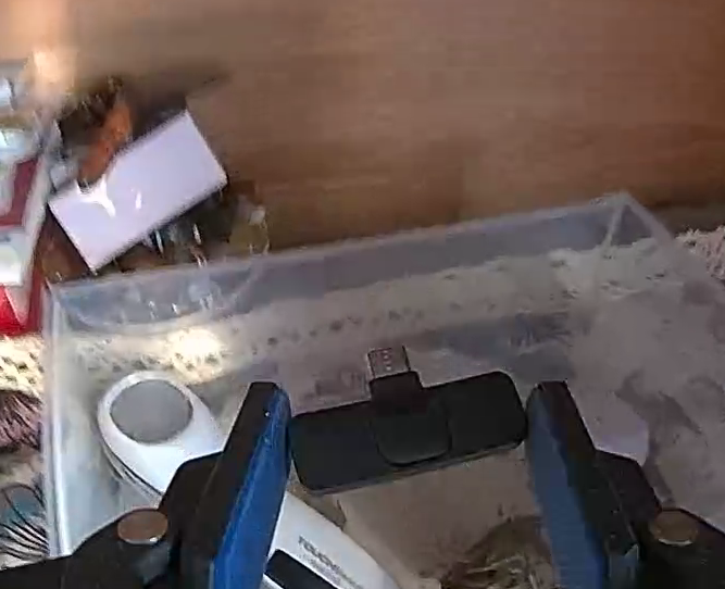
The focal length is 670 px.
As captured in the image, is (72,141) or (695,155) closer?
(72,141)

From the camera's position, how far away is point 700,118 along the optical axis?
0.400 m

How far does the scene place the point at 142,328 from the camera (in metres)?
0.259

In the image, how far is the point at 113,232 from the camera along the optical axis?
0.263 m

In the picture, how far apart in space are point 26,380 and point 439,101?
250mm

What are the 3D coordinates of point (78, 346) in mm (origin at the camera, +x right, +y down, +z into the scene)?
(-113, 22, 249)

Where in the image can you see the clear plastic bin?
(347, 271)

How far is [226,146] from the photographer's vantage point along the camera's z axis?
336 millimetres

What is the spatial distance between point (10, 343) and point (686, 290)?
0.919ft

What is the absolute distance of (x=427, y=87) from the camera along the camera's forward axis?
0.342 metres

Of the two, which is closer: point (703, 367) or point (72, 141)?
point (72, 141)

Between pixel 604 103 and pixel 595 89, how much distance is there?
0.014 meters

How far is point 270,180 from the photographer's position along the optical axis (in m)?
0.356

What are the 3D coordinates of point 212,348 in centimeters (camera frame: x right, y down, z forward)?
(-6.4, 2.3, 27.8)

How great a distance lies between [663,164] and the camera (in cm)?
41.8

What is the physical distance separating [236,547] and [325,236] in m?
0.315

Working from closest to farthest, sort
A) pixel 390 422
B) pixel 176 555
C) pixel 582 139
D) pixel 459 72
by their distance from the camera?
pixel 176 555 < pixel 390 422 < pixel 459 72 < pixel 582 139

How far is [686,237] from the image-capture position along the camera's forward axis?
375mm

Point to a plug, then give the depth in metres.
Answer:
(407,428), 0.123 metres
